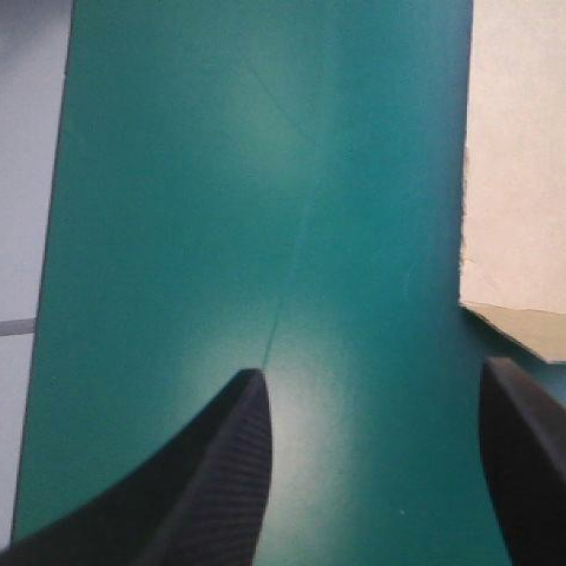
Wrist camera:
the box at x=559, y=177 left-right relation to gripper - Right.
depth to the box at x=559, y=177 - 32.8 cm.
